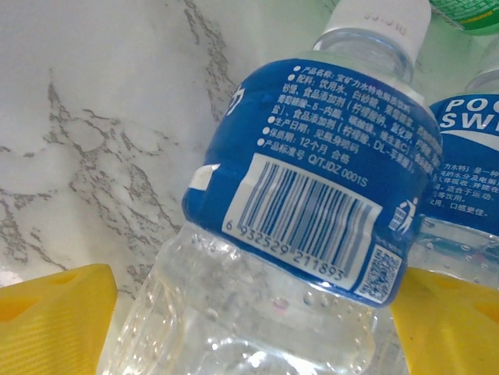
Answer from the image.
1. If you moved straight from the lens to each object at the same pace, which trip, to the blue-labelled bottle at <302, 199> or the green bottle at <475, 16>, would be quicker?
The blue-labelled bottle
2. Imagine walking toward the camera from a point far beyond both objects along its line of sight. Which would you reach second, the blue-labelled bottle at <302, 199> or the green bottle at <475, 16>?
The blue-labelled bottle
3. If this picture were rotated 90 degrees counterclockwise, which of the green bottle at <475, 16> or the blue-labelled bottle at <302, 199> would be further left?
The green bottle
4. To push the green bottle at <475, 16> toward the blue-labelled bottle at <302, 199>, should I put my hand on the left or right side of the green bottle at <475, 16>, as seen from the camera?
Right
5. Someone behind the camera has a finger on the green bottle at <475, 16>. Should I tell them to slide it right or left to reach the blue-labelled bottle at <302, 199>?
Left
